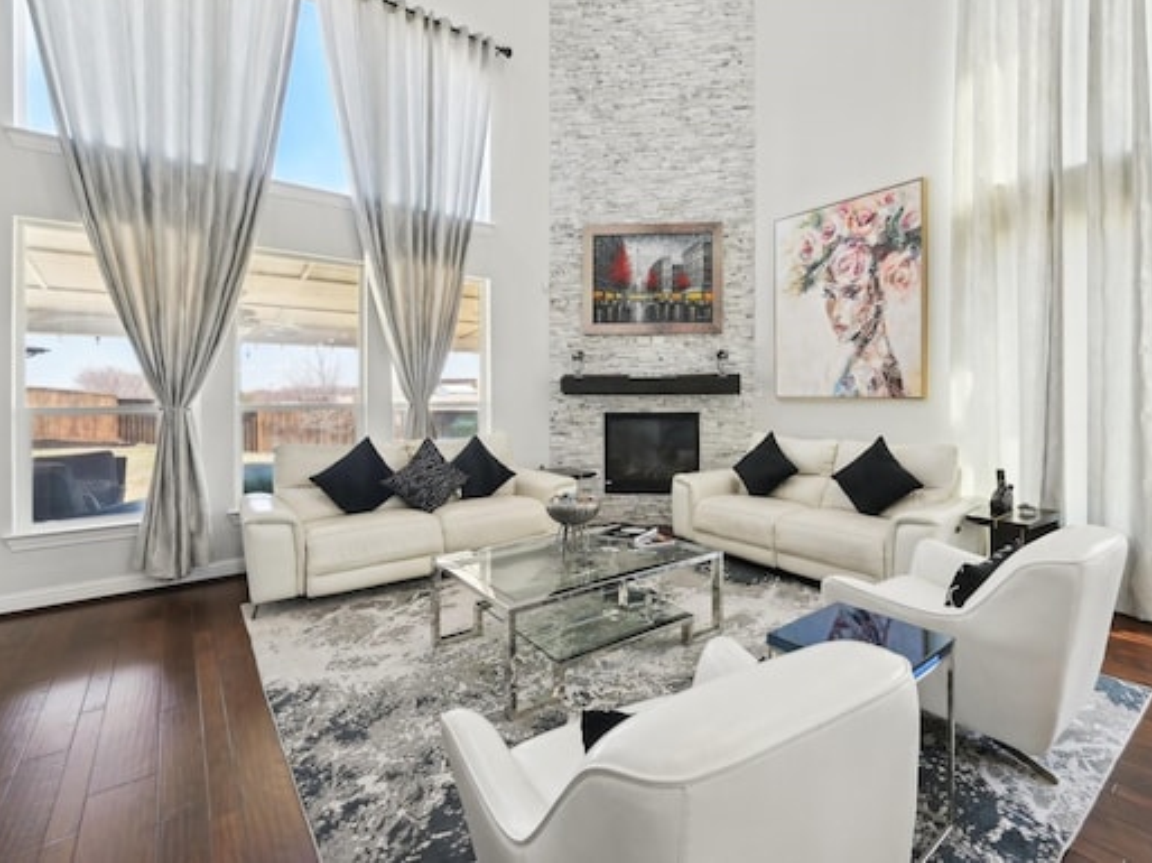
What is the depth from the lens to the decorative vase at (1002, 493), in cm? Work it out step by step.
Edge pixels: (1001, 468), (1000, 517)
True span parallel to the image plane ≈ 29.7 cm
Apparent span = √((1001 - 1000)² + (517 - 468)²) = 49 px
Focal length ≈ 610 px
Distance = focal length · true span / apparent span = 610 · 29.7 / 49 = 369.7 cm
